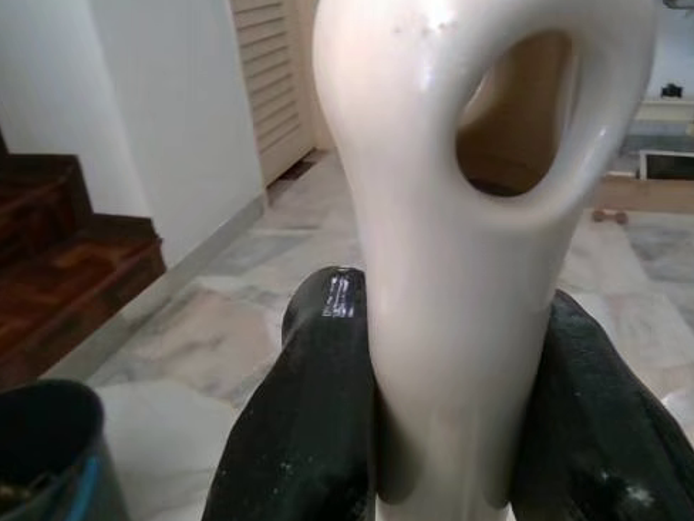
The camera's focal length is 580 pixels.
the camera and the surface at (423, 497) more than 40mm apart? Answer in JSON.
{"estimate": true}
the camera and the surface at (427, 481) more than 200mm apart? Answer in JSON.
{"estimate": false}
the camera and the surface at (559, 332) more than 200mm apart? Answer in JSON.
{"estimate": false}
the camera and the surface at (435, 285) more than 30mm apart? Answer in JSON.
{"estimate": true}
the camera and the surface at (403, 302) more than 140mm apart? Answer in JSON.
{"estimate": false}
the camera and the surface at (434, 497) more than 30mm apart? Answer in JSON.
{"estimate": true}
